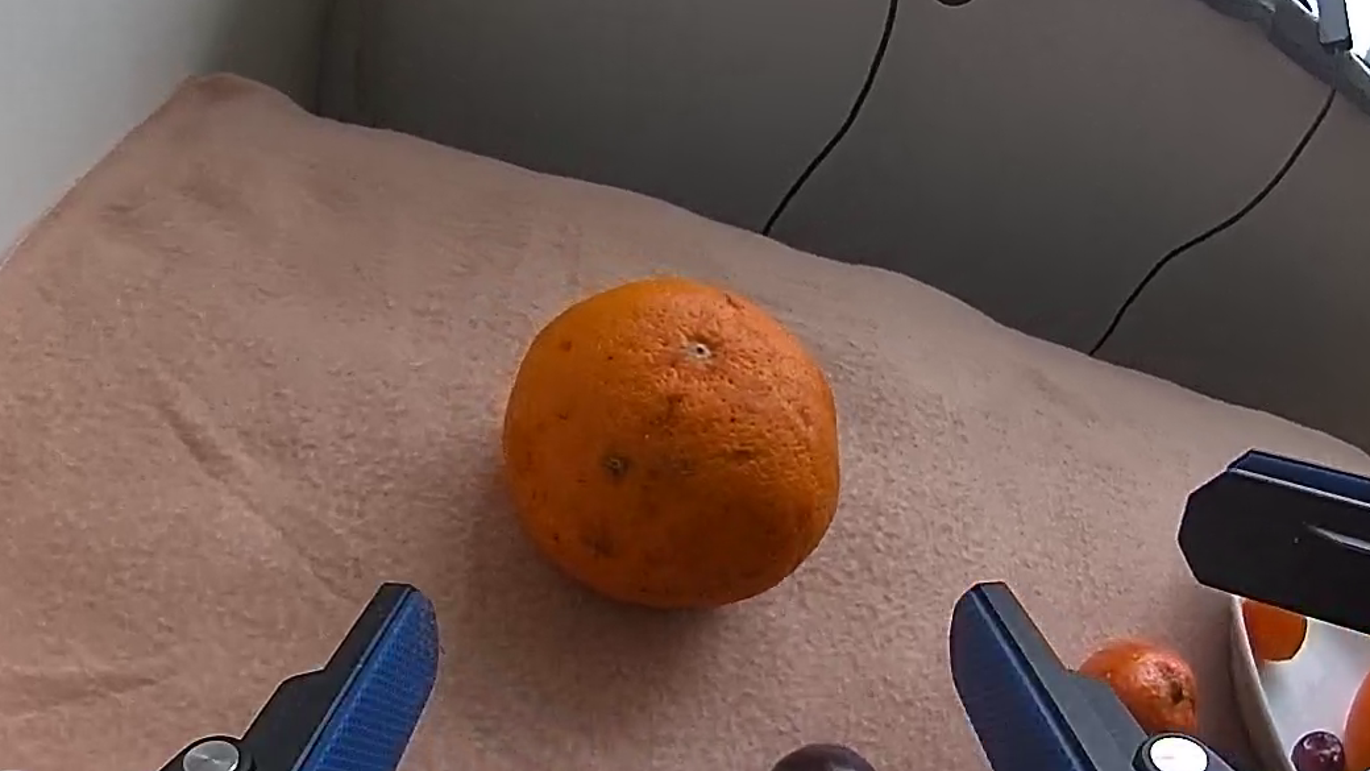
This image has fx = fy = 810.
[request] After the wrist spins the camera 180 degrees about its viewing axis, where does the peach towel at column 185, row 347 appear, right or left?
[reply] right
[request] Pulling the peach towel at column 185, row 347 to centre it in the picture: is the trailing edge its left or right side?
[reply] left
